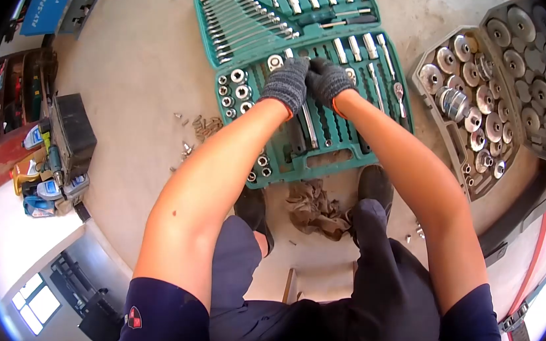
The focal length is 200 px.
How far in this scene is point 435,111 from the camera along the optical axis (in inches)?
14.37

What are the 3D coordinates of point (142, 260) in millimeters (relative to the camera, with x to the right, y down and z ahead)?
(-125, 85, 150)

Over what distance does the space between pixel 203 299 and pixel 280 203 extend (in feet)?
1.517

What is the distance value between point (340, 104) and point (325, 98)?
28 mm

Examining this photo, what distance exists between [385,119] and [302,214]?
1.242ft

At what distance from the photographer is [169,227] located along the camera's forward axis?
17.2cm

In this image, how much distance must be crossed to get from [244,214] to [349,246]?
357 mm

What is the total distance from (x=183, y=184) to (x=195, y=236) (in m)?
0.056

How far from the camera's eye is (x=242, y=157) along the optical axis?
0.865ft

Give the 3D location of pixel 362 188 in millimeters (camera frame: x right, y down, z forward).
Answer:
(229, 48, 484)

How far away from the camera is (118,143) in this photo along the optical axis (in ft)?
2.354

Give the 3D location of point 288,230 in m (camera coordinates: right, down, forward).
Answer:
(0.049, 0.194, 0.642)

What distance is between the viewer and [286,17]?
40.8 centimetres

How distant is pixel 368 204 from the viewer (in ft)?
1.358

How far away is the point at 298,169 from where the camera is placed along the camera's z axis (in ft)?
1.633

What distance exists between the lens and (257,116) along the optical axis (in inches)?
11.81

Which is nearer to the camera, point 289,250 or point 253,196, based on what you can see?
point 253,196

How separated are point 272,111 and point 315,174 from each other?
0.229 m

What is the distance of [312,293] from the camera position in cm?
72.2
